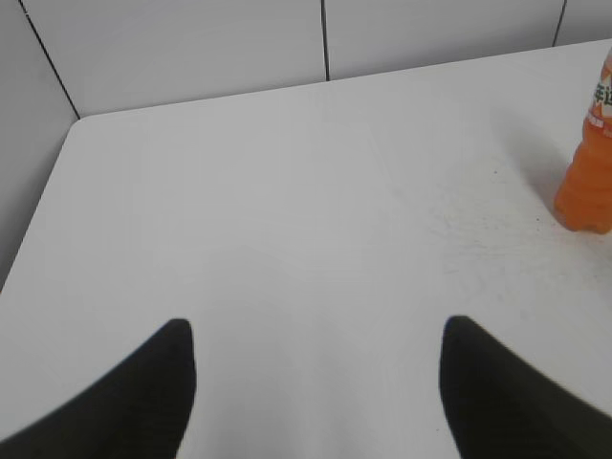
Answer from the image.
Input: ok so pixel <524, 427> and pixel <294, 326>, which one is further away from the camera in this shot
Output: Pixel <294, 326>.
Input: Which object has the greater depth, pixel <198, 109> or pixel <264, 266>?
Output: Pixel <198, 109>.
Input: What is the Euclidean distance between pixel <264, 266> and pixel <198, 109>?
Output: 34.2 centimetres.
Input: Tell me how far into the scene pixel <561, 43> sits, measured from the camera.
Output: 81.4 centimetres.
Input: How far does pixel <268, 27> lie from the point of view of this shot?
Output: 69.8 centimetres.
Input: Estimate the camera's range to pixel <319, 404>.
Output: 37.4 centimetres.
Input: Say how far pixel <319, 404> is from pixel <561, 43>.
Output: 75.6 centimetres.
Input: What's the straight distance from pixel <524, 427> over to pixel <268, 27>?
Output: 70.0 centimetres.
